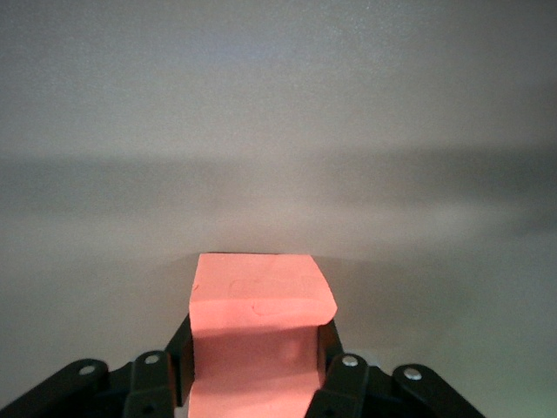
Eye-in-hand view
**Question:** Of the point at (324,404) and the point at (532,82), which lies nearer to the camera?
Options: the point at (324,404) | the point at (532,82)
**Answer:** the point at (324,404)

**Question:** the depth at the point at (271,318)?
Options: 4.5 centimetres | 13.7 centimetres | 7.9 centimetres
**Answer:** 13.7 centimetres

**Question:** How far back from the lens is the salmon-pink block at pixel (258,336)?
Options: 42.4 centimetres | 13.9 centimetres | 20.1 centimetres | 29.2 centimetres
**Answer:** 13.9 centimetres

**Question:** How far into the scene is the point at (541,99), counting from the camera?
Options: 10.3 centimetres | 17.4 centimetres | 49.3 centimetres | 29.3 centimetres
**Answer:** 17.4 centimetres

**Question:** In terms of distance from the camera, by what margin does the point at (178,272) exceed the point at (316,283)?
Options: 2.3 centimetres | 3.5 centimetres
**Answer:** 3.5 centimetres

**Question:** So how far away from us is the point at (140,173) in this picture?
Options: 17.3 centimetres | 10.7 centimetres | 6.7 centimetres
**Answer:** 17.3 centimetres

